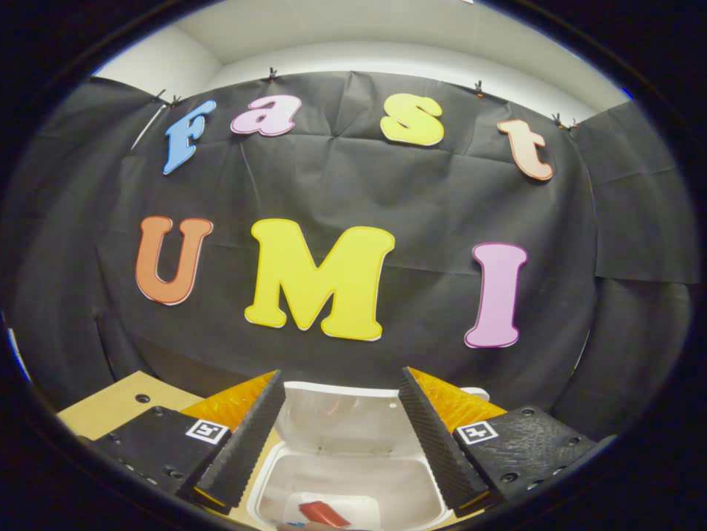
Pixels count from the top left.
What's the depth of the spot at (426, 355) in this frame, in cm?
52.7

The spot at (234, 310) to the spot at (257, 160), how far, in cm?
47.8

Find the depth of the spot at (234, 310). Measure in cm.
55.3

Work out how far the spot at (257, 160) is from the camera's viewpoint. Measure in cm.
56.8

How far are the spot at (434, 122) and the spot at (466, 243) from each other, in cm?
43.1

